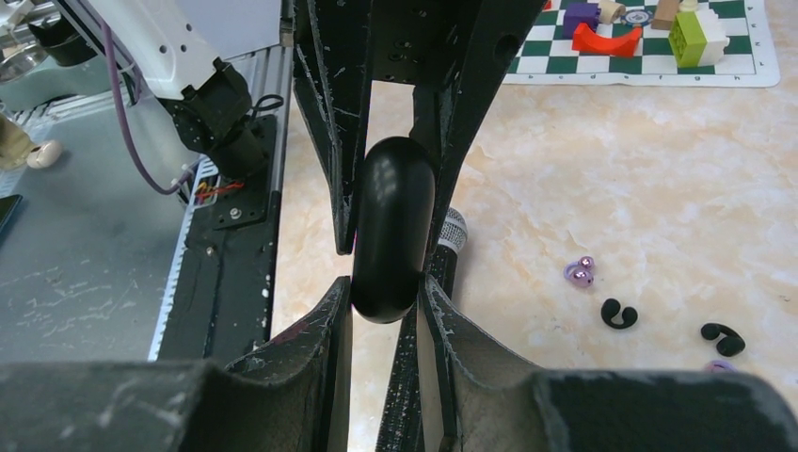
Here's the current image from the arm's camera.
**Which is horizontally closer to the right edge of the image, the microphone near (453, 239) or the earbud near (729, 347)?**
the earbud

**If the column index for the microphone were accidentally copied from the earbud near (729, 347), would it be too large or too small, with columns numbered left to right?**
too large

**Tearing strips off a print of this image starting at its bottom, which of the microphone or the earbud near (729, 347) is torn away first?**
the earbud

